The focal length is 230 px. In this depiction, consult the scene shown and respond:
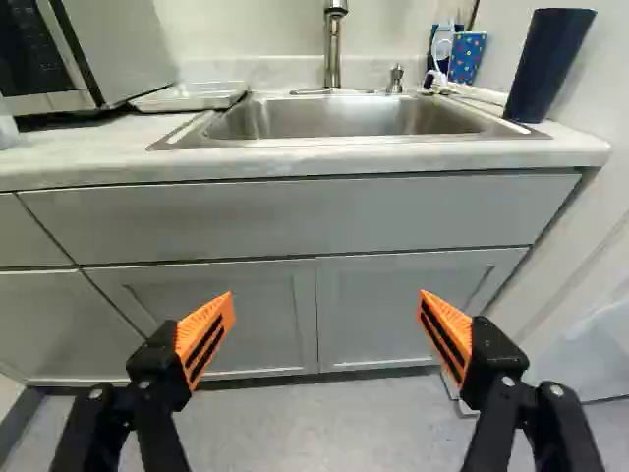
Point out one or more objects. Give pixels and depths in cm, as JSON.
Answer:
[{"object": "dark cup", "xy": [546, 66], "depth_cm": 38.0}, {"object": "sink", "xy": [343, 115], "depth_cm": 72.2}]

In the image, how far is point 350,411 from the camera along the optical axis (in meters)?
0.818

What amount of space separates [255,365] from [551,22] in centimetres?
103.2

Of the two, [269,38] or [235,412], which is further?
[235,412]

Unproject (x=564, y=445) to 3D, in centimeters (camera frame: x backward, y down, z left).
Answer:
(-7.8, 7.0, -8.5)

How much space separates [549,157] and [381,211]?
0.884ft

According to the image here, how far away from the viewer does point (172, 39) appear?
69.1cm

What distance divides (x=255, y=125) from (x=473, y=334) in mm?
758

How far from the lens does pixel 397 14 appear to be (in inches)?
27.52

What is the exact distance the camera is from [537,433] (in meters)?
0.099

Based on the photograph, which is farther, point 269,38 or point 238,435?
point 238,435

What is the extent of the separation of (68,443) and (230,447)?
0.907m

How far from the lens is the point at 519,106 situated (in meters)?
0.432

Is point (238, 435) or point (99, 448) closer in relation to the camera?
point (99, 448)

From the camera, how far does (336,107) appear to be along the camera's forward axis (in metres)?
0.710

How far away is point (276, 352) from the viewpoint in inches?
28.11

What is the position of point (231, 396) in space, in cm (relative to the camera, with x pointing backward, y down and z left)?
(-85.1, 55.2, 33.6)

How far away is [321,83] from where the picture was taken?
0.774 metres
